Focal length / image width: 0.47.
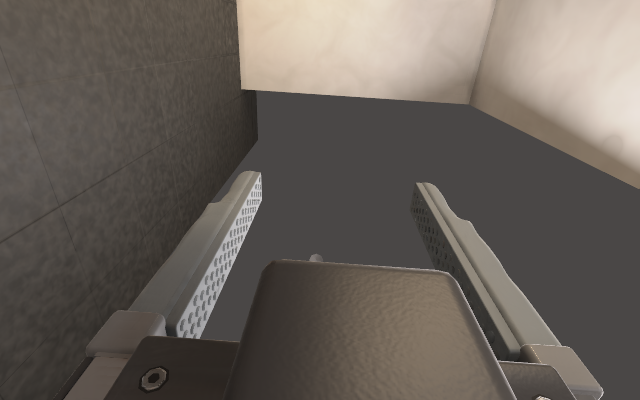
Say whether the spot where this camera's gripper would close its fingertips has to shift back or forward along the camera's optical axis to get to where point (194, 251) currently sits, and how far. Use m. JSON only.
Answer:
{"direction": "back", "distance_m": 0.067}

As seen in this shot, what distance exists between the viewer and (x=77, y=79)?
1.276 metres

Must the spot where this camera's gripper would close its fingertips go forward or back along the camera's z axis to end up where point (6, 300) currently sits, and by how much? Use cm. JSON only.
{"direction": "forward", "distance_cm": 88.1}

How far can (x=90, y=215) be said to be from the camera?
1.401 meters

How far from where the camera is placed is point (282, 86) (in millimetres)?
3563

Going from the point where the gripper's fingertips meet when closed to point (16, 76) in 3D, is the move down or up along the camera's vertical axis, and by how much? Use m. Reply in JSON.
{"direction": "up", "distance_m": 0.401}

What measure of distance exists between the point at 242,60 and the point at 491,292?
150.40 inches

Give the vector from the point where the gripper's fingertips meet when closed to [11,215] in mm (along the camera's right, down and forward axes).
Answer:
(-1039, 56, 877)

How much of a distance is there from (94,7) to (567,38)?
2761 mm

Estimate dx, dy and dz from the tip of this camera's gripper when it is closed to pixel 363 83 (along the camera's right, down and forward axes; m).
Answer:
(0.479, -1.301, 3.342)

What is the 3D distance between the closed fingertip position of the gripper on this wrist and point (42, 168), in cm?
142.2

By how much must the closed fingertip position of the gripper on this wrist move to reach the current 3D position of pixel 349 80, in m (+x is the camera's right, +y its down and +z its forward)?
(0.321, -1.332, 3.334)

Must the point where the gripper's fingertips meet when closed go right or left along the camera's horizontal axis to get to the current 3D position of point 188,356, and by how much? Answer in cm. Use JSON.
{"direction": "left", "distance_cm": 3.3}

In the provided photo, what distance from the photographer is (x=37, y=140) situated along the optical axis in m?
1.120

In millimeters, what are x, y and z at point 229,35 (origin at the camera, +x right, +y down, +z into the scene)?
(-886, -1610, 3065)

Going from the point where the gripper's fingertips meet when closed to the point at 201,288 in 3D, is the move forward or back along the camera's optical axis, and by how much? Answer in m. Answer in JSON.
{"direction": "back", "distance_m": 0.077}

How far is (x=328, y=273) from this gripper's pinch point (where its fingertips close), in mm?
122

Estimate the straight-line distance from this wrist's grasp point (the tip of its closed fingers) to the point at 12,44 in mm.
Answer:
1398

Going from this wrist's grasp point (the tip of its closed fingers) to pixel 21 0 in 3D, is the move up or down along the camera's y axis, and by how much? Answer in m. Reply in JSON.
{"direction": "up", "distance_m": 0.650}

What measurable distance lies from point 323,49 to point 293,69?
1.273ft
